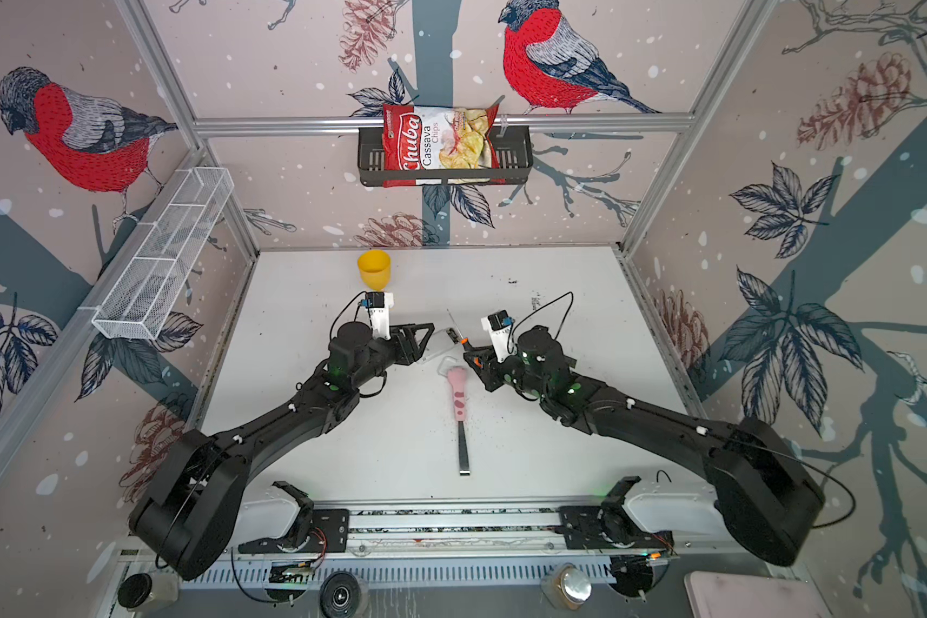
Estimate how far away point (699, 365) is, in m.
0.968
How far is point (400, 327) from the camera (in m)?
0.750
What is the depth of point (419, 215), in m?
1.200
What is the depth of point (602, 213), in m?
1.194
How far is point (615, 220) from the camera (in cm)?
121.5
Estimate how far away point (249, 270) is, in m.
1.261
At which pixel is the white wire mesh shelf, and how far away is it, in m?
(193, 197), 0.919 m
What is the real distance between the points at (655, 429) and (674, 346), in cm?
66.3
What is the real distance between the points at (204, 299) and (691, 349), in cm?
125.4
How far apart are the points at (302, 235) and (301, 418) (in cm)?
78.6
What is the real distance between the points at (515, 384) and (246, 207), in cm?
90.3
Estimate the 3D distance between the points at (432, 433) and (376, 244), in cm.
63.2
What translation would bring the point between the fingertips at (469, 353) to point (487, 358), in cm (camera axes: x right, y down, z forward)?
2.5, -0.5, -8.3
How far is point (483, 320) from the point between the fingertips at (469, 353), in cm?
11.3
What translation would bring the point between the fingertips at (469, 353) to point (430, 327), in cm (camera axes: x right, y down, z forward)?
-8.5, -6.2, -6.0
